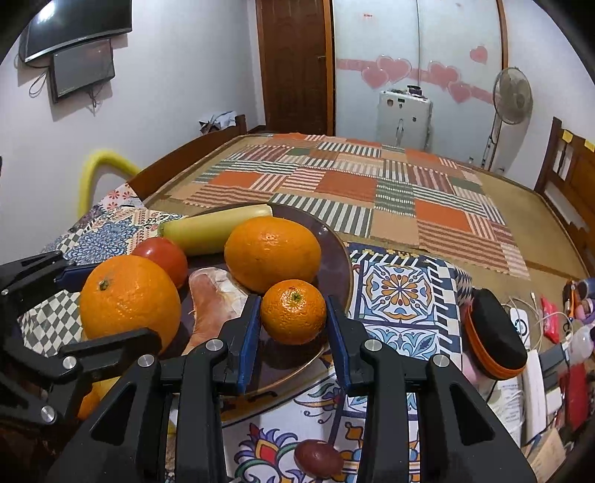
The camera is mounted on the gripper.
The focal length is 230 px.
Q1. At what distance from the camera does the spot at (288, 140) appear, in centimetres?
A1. 109.5 centimetres.

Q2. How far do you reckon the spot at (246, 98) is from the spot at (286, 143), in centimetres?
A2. 171.8 centimetres.

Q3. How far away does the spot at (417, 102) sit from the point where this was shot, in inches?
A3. 43.6 inches.

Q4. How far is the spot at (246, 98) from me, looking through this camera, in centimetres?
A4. 219.6 centimetres.

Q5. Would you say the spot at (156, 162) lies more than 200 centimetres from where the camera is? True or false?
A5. False.

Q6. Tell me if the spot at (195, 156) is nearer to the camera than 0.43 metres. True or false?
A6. False.

